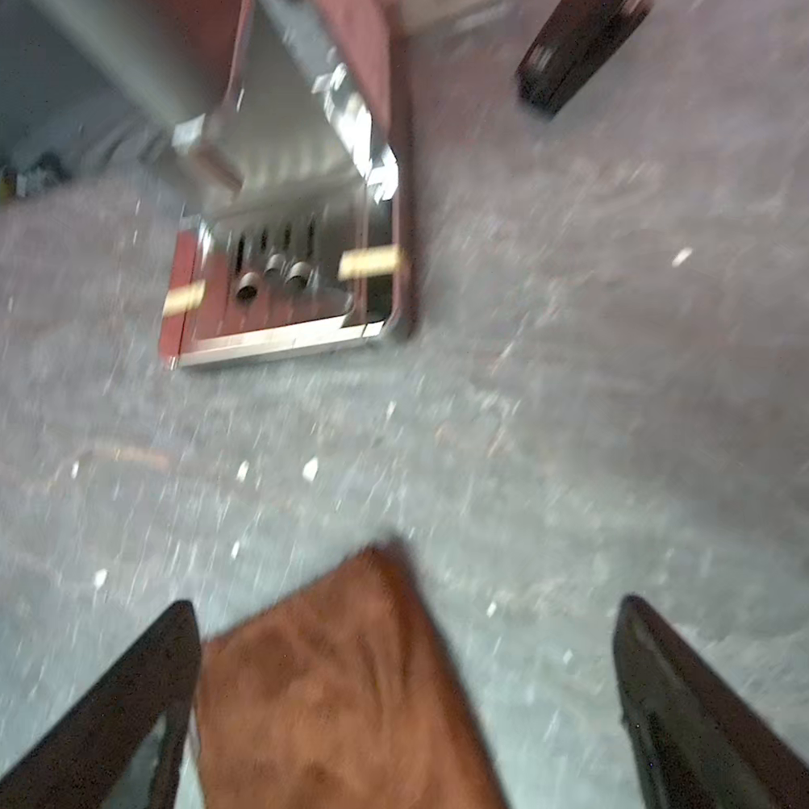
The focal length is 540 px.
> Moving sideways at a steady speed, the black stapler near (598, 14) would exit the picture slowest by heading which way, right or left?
left
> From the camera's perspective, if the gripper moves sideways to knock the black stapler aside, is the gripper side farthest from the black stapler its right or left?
left
